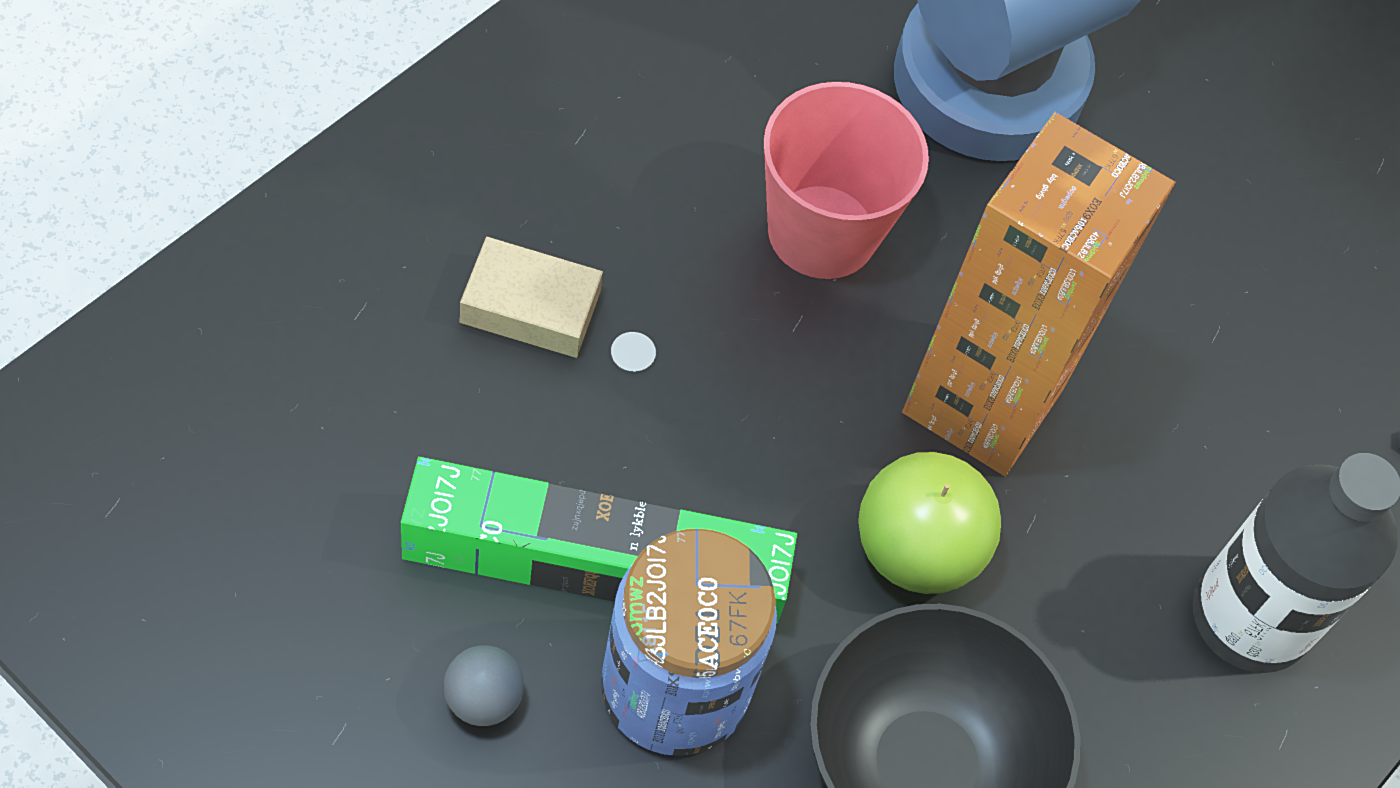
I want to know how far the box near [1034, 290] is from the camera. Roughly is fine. ~103 centimetres
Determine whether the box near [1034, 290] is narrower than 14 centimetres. yes
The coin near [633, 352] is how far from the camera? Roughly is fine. ~119 centimetres
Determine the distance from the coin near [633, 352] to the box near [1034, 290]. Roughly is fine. ~25 centimetres
